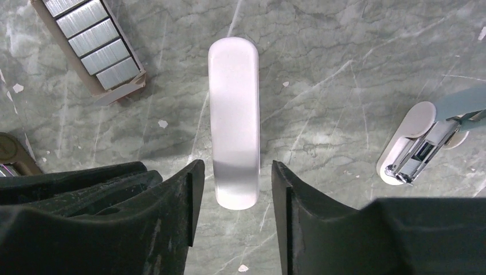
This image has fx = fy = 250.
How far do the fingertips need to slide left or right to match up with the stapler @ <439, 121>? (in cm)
Roughly 12.8 cm right for the stapler @ <439, 121>.
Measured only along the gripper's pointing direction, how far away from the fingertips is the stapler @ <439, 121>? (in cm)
Around 2.7 cm to go.
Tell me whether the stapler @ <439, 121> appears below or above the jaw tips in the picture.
The stapler @ <439, 121> appears above the jaw tips in the picture.
